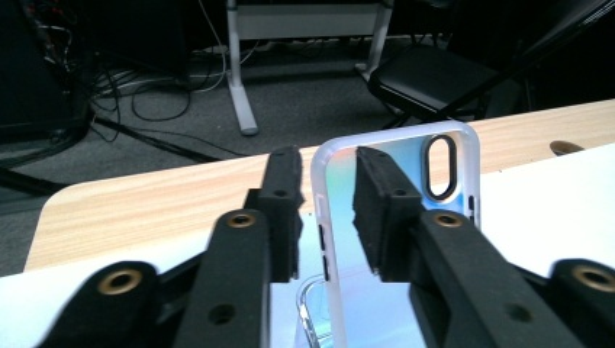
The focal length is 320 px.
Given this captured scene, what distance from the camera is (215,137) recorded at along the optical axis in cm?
132.8

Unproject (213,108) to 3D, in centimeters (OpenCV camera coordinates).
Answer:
(-43.4, -30.8, 146.9)

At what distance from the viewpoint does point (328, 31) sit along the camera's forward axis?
1.553 m

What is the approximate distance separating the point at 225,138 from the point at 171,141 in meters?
0.214

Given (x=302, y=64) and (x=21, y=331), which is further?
(x=302, y=64)

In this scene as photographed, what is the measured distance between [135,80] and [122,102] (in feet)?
0.613

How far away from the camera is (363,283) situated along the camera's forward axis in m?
0.121

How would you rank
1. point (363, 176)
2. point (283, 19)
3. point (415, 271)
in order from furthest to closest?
point (283, 19)
point (363, 176)
point (415, 271)

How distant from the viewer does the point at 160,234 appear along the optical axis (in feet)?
0.806

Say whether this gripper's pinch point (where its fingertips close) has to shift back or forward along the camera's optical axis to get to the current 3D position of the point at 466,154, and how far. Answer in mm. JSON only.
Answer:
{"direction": "forward", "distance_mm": 18}

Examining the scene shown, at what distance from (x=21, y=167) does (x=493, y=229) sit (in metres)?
1.456

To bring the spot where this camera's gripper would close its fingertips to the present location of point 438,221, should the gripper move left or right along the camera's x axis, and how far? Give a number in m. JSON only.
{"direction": "right", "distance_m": 0.021}

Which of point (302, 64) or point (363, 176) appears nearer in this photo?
point (363, 176)

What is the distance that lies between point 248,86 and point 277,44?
0.558m

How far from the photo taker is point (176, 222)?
255mm

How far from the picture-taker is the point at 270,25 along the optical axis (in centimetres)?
143.3

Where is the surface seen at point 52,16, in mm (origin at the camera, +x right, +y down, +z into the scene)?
(-1042, -646, 1283)

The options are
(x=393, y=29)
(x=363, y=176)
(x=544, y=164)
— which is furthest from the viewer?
(x=393, y=29)

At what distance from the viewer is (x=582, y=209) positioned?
0.918 feet

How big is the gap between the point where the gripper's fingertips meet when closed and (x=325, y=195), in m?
0.010

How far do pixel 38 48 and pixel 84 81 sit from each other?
0.395 meters

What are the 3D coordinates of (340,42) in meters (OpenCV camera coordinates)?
(0.226, -0.893, 2.137)

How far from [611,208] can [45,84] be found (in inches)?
56.38

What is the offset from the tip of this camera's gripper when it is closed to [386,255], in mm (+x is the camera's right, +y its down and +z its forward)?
(11, 19, -30)

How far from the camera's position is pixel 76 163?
1.157m

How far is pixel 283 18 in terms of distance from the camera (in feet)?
4.692
